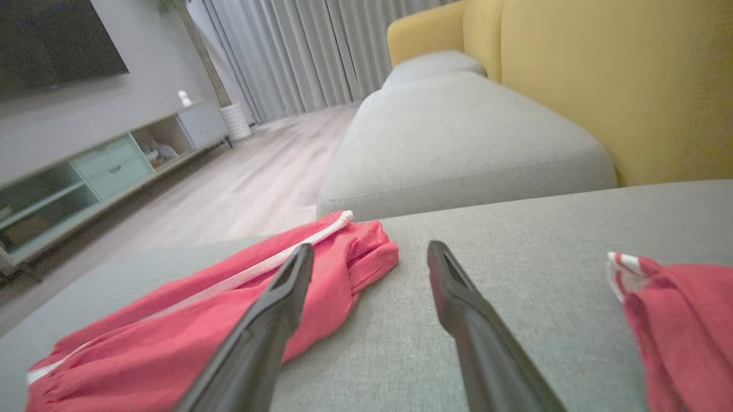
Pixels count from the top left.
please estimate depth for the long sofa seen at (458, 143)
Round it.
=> 55 cm
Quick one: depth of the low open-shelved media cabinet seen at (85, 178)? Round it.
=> 161 cm
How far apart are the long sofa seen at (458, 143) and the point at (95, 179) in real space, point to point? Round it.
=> 215 cm
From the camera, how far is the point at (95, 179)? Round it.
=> 166 cm
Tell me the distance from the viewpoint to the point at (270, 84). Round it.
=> 347 cm
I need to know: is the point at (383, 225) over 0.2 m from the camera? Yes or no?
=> yes
